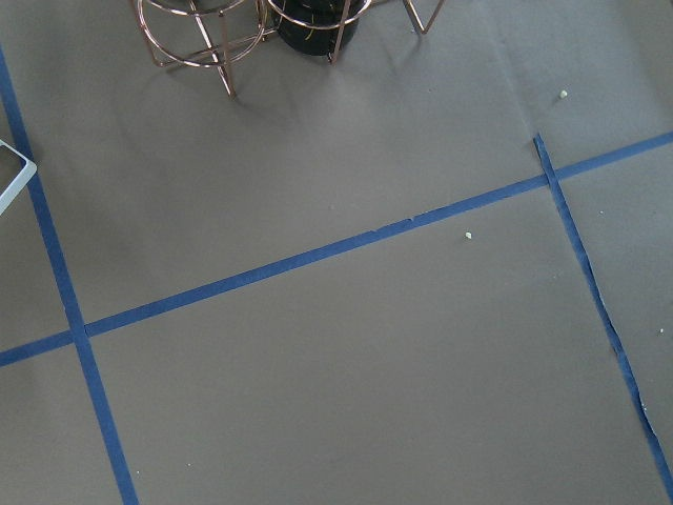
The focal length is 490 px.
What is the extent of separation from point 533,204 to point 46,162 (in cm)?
39.2

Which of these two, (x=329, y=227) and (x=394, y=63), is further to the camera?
(x=394, y=63)

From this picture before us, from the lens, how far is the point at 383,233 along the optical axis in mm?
398

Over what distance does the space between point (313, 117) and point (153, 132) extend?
0.127 meters

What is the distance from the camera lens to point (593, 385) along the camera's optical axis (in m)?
0.409

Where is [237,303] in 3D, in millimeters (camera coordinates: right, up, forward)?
(-76, -37, 374)

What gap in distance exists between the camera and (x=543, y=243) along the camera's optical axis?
41.8 centimetres

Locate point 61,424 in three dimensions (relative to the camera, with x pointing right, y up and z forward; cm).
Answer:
(-19.5, -12.0, 34.4)

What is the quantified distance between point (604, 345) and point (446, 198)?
0.184 m

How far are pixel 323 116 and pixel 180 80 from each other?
11.7cm

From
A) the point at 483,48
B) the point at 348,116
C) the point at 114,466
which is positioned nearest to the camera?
the point at 114,466

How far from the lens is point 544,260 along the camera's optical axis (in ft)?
1.366

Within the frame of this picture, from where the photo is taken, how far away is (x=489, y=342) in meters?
0.400

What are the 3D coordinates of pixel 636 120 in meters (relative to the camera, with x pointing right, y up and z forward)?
(0.276, 0.124, 0.448)

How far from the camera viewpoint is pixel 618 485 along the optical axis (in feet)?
1.315

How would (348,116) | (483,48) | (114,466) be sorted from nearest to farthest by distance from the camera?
1. (114,466)
2. (348,116)
3. (483,48)

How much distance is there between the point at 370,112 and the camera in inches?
16.13

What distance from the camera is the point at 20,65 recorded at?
1.218ft

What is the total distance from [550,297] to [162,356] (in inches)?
12.42

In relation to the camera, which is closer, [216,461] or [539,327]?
[216,461]

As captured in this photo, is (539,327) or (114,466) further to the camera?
(539,327)

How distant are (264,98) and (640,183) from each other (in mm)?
342

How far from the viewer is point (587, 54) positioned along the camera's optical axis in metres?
0.449
